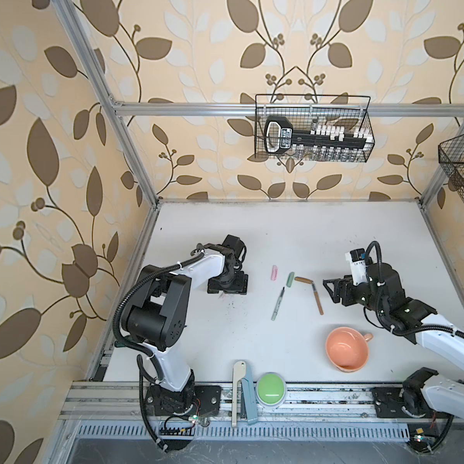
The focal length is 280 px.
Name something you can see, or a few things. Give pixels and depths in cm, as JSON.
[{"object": "peach ceramic mug", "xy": [346, 348], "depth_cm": 83.5}]
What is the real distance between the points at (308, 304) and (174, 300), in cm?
53.6
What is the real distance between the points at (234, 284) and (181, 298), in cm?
36.1
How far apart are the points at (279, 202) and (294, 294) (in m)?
0.463
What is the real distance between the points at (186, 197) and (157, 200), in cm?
12.7
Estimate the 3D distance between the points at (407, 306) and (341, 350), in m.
0.293
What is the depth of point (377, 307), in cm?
63.8
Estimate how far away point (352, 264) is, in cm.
74.5
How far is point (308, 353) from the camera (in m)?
0.833
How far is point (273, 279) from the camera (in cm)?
98.3
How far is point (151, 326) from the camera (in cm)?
48.8
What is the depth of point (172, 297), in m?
0.493
